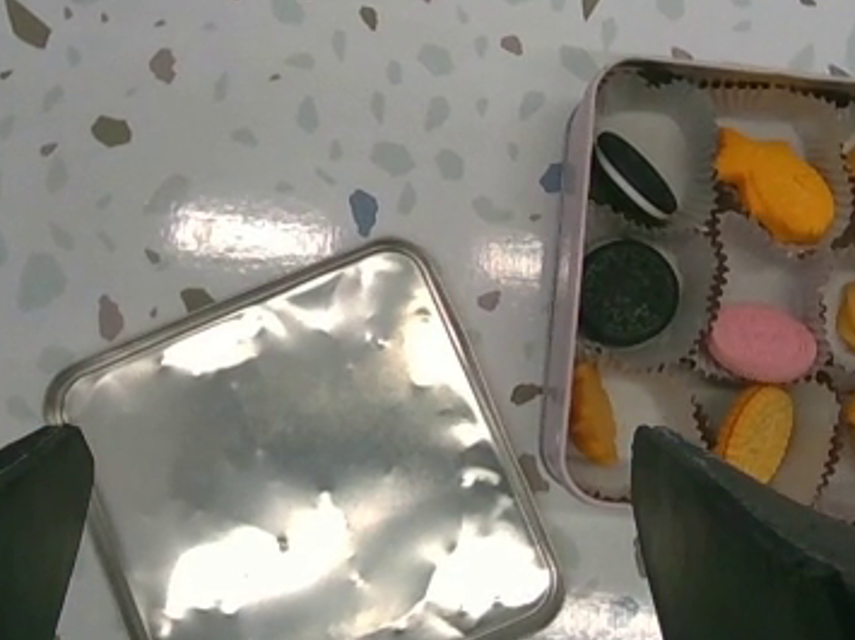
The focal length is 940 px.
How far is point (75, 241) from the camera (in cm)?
42.9
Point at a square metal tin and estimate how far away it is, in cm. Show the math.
Location: (321, 535)
Opposite edges: (112, 578), (497, 420)
Apparent size = √((497 - 112)² + (578 - 420)²) = 416 px
True size ≈ 18.5 cm
Depth = focal length · true size / apparent size = 940 · 18.5 / 416 = 41.8 cm
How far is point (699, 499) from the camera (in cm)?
11.6
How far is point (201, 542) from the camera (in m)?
0.416
